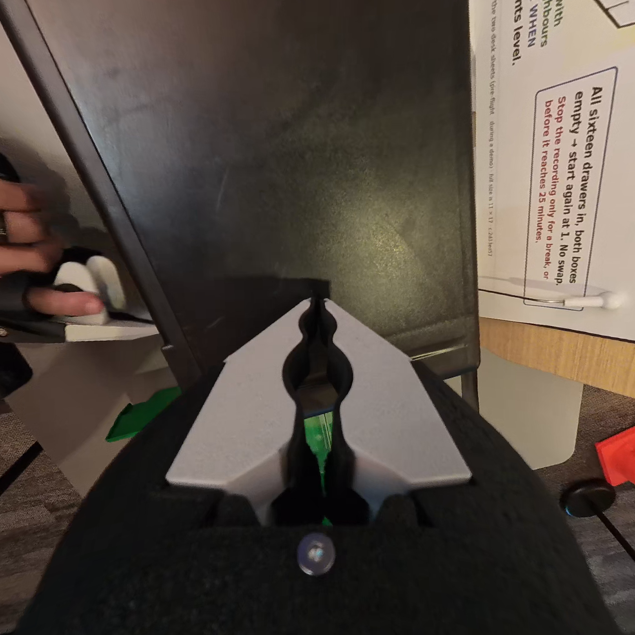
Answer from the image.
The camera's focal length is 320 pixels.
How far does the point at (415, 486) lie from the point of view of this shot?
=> Around 61 mm.
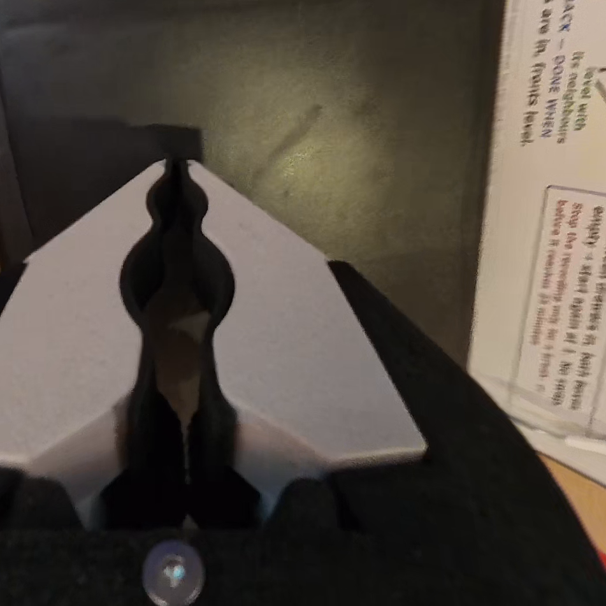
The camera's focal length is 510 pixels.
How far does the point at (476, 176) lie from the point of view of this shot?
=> Around 180 mm.
